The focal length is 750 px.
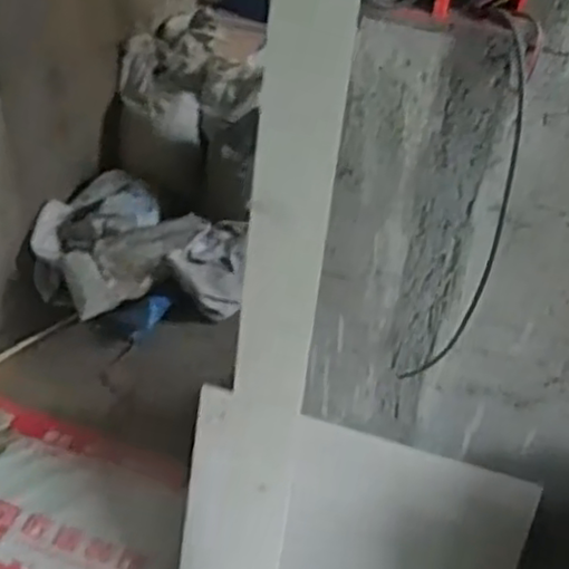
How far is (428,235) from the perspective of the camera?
1011mm

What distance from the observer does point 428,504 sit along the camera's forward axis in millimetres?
1362

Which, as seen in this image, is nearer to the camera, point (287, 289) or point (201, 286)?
point (287, 289)

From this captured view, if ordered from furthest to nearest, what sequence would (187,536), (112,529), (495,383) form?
(112,529), (187,536), (495,383)

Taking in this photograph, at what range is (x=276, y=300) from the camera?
976mm

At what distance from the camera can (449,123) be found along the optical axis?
899mm

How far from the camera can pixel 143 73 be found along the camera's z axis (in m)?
2.531

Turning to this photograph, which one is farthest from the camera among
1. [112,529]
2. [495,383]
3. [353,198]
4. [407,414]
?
[112,529]

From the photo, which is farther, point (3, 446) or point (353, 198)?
point (3, 446)

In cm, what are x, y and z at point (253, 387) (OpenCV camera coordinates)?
(-4.2, 14.2, 103.8)

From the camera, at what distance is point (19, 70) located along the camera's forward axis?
2.130m

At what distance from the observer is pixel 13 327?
2.252 meters

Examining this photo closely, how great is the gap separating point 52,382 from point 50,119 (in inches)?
32.55

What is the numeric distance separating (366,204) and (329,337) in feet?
0.845

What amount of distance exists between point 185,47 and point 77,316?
1.088 m

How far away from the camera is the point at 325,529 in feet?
4.842

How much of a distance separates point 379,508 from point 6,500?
94.8 cm

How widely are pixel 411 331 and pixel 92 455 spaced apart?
3.607 feet

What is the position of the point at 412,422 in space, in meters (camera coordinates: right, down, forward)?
(0.213, 0.230, 1.261)

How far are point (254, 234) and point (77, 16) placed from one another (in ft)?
5.493

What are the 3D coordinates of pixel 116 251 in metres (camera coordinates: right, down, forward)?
(-0.511, -0.100, 2.297)

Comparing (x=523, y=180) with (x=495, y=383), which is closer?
(x=523, y=180)

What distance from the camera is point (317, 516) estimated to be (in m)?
1.473
